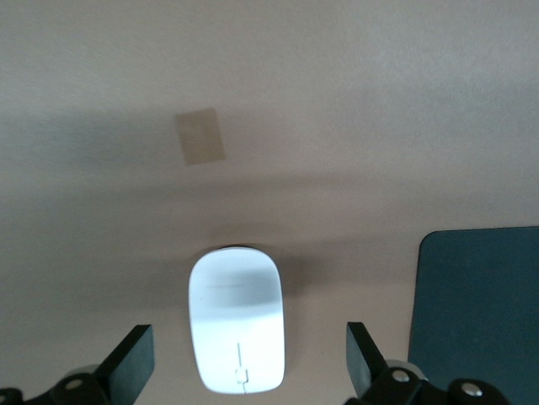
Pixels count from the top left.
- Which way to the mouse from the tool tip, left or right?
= left
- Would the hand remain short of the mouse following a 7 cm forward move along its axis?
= no
